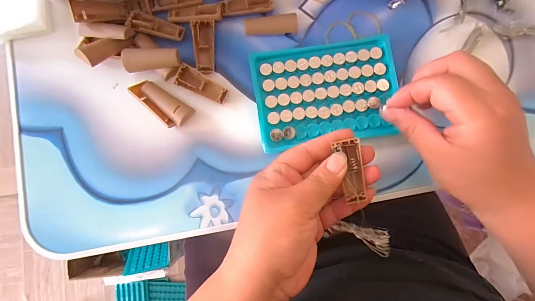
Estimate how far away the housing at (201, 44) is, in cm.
27.2
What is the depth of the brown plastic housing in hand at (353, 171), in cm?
22.8
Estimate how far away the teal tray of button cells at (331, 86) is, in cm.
26.9
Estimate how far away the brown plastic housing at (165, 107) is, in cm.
26.5
